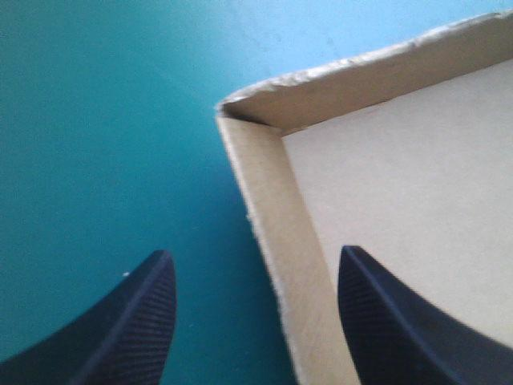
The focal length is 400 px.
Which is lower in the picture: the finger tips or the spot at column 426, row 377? the spot at column 426, row 377
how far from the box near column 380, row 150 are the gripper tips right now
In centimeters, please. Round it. 16 centimeters
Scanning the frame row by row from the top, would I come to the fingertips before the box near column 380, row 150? no
